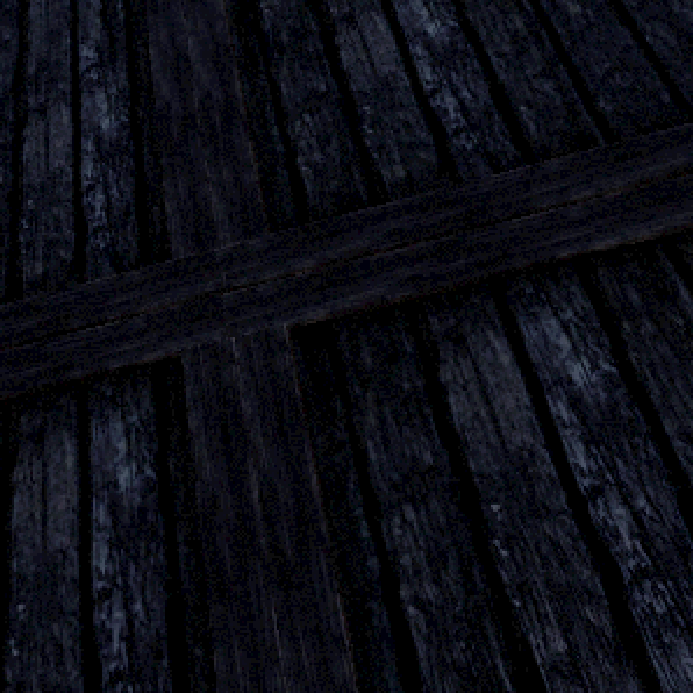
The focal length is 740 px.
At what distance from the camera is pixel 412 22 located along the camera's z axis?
261 cm

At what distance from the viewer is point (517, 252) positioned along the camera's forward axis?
207 centimetres

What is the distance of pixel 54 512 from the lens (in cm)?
189

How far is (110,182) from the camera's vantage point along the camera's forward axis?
244 cm

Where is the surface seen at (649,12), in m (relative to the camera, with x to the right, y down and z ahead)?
(0.94, -1.06, 2.48)

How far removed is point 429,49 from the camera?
99.9 inches

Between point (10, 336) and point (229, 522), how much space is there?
3.05 ft

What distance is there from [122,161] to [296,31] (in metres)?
0.80

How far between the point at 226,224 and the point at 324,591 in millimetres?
1126

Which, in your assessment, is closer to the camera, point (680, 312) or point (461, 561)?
point (461, 561)

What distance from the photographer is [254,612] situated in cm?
169

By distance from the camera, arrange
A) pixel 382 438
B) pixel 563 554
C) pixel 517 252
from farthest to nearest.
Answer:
pixel 517 252 → pixel 382 438 → pixel 563 554

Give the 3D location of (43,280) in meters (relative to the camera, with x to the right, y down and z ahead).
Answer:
(-0.98, -0.21, 2.28)

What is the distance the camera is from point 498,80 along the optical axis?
244 centimetres

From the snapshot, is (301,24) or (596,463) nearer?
(596,463)

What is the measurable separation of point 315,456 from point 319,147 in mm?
1055

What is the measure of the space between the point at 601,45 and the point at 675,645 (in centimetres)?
176

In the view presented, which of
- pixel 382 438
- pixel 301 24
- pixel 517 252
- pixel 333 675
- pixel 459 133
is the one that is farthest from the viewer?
pixel 301 24

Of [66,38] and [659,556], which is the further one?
[66,38]

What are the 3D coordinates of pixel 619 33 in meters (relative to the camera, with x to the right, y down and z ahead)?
(0.84, -0.98, 2.45)

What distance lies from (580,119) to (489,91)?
0.29 meters

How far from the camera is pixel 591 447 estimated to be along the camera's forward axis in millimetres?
1822

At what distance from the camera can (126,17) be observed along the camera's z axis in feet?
9.47
